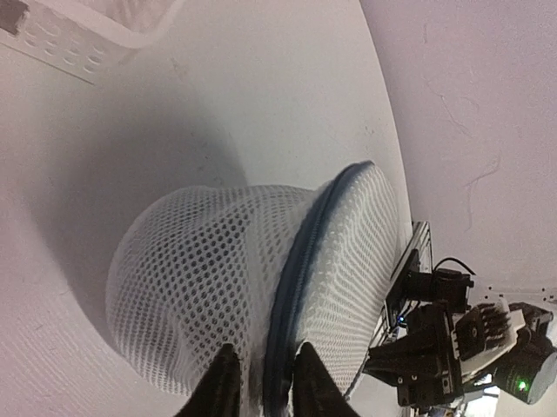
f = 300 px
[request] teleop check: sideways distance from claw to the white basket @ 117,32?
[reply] left: 0.070 meters
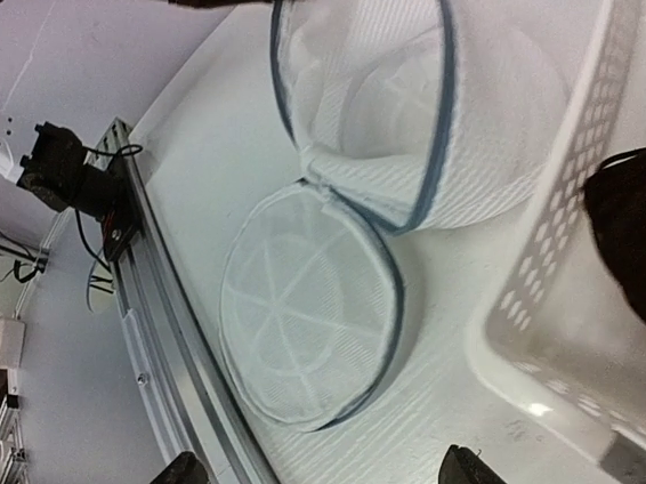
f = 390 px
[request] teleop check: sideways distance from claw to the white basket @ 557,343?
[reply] right: 0.120 meters
